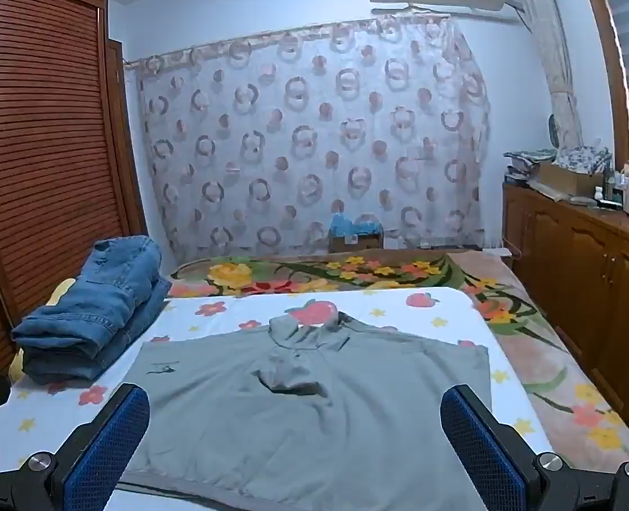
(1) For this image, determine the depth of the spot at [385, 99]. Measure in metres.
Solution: 2.04 m.
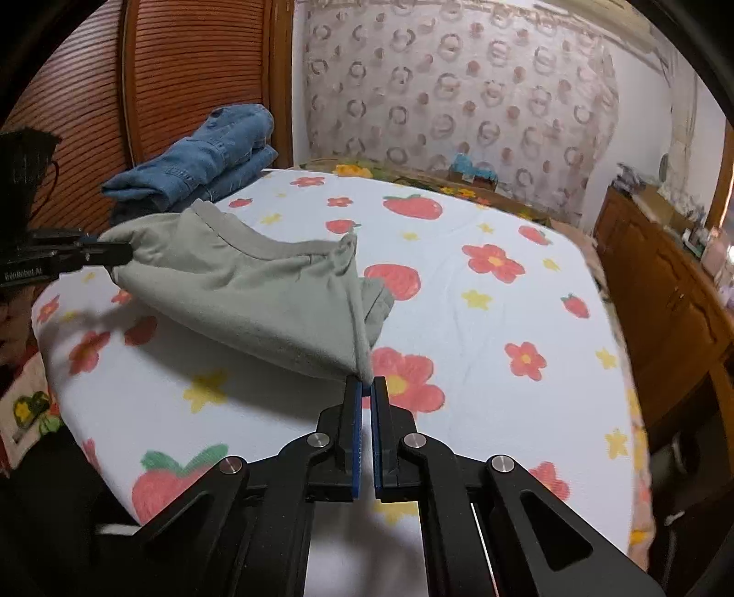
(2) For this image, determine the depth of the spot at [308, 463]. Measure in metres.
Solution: 0.07 m.
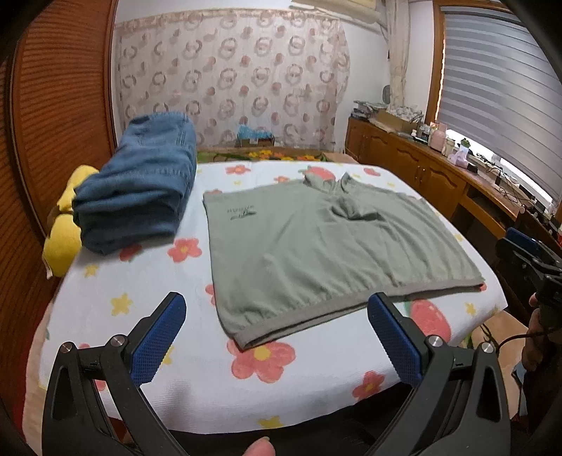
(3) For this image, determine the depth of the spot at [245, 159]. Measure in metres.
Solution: 1.27 m.
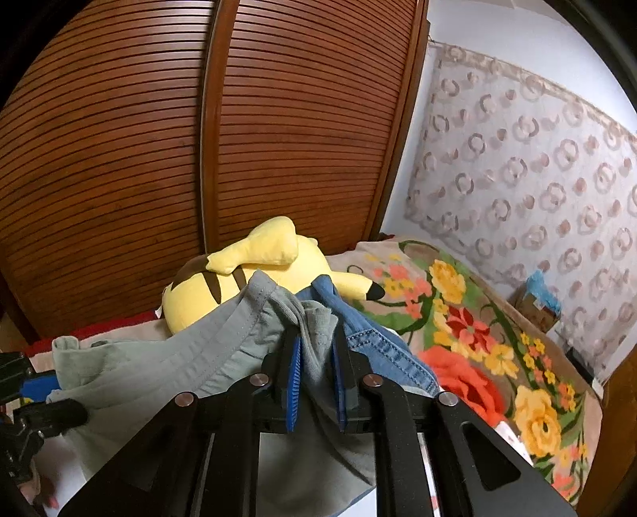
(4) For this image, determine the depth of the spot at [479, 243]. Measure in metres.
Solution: 1.51 m.
